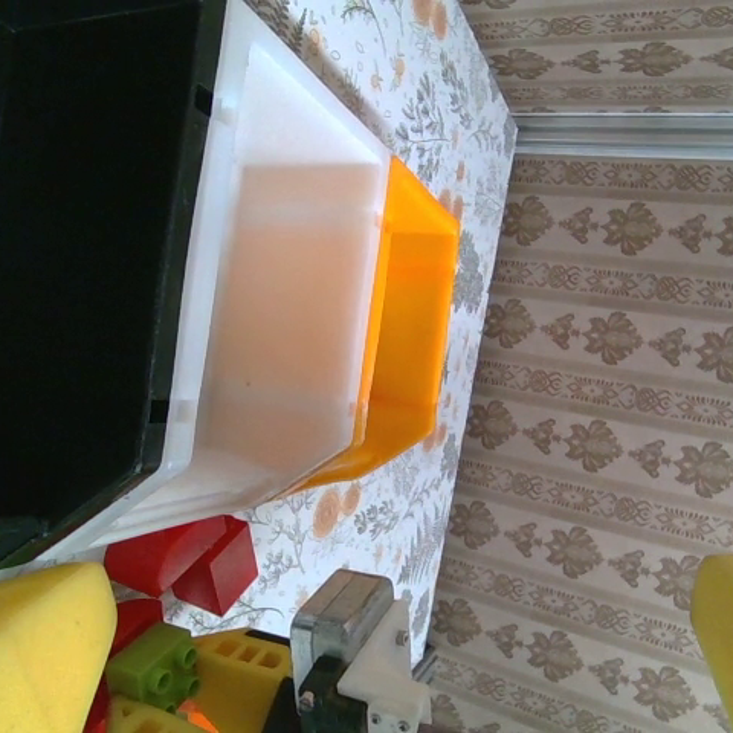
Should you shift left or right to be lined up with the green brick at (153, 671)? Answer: Relative to my fingers, the green brick at (153, 671) is on my left.
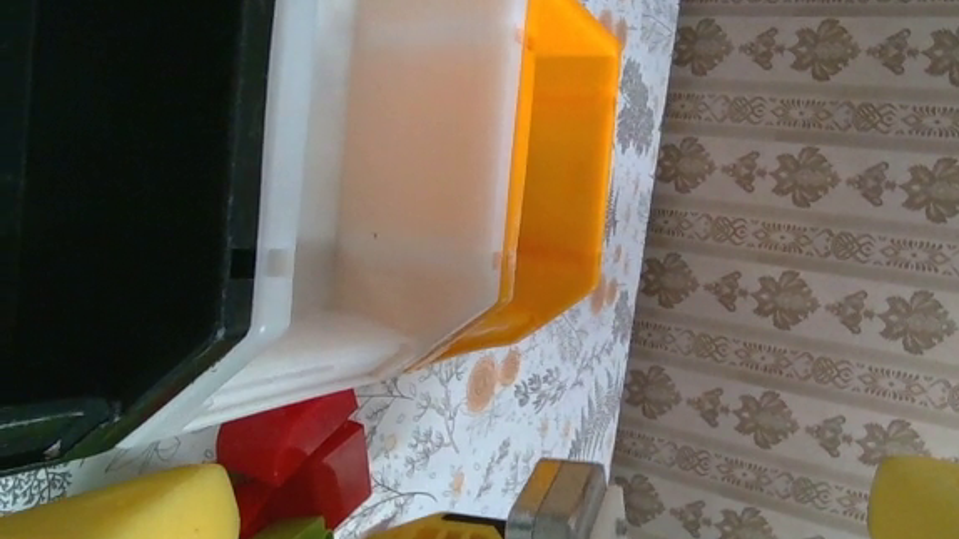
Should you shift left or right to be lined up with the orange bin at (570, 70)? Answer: Relative to my fingers, the orange bin at (570, 70) is on my right.
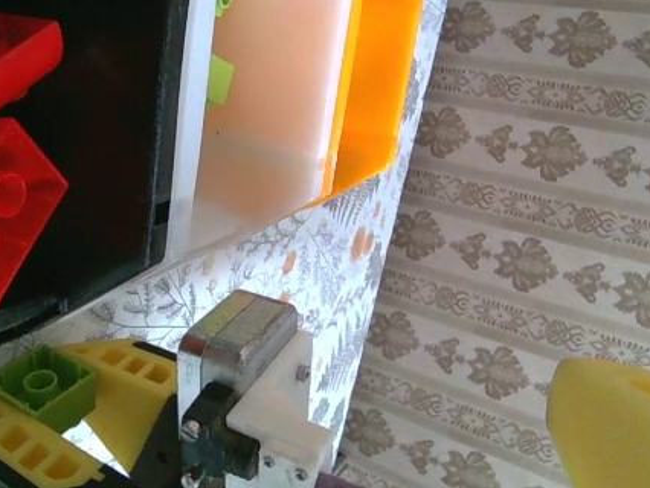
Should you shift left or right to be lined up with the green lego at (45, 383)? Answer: Relative to my fingers, the green lego at (45, 383) is on my left.
